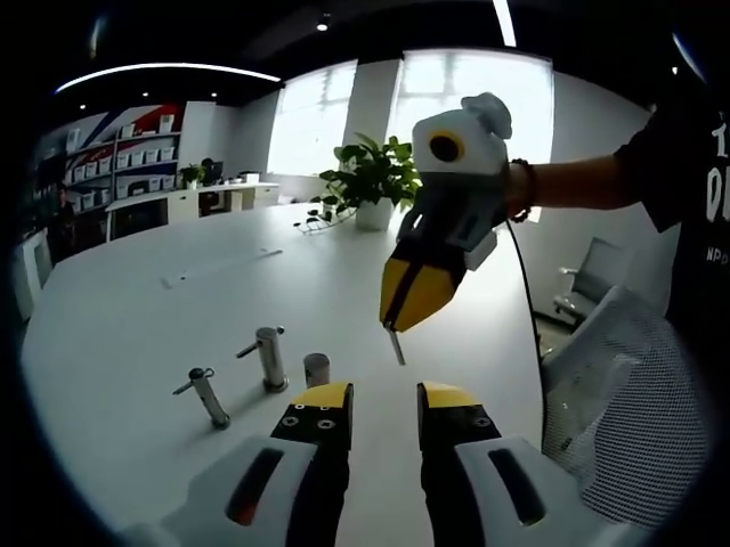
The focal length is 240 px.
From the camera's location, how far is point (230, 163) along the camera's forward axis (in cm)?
433.7

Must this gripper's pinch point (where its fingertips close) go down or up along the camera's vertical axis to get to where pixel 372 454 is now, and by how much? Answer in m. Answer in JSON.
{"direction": "down", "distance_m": 0.085}

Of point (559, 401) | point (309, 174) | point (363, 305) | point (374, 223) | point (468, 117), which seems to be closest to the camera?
point (468, 117)

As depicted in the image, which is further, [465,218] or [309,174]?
[309,174]

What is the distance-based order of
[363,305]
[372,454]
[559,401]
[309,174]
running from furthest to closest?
[309,174] > [363,305] > [559,401] > [372,454]

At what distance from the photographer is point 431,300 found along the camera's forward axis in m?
0.152

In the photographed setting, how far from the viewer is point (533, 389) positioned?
237mm

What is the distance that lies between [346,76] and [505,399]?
155.11 inches

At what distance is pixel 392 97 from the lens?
7.471 feet

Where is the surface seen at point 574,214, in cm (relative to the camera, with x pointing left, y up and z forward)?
(-191.1, 61.5, 174.5)

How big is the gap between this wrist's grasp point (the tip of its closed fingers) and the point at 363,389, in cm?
12.5

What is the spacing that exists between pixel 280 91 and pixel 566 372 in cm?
516.2

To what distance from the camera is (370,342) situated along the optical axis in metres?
0.300

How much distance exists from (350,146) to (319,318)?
0.688 m

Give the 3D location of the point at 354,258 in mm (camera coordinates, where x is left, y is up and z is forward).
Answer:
(62, 46, 578)

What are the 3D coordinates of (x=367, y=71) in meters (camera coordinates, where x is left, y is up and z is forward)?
(0.158, 2.699, 2.298)

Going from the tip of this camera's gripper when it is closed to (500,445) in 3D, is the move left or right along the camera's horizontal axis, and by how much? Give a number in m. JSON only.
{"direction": "right", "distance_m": 0.032}

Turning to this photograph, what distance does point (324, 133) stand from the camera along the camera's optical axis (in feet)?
9.961

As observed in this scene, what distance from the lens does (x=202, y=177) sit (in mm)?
2375

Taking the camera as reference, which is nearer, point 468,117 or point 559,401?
point 468,117

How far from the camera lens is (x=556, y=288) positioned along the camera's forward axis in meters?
2.005

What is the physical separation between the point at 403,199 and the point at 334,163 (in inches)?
106.07

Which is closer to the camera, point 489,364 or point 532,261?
point 489,364

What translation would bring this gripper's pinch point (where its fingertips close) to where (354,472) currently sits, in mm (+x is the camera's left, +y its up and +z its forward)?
(23, -91, 24)

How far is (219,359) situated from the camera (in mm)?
215

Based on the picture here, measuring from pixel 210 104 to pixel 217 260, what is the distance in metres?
5.628

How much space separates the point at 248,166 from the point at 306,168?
72.51 inches
